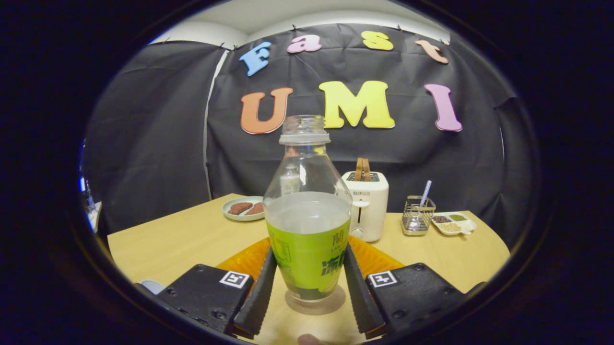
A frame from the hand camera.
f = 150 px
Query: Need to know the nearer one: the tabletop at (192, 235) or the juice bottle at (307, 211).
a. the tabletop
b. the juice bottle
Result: b
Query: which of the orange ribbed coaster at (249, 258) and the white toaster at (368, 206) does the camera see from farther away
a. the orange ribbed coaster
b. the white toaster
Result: b
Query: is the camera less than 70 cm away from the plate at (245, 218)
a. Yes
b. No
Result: a
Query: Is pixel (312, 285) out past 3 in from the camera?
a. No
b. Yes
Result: b
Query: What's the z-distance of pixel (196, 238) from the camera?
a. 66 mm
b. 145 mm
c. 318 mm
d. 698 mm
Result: c
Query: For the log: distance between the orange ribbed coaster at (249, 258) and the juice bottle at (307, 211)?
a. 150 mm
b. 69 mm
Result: b
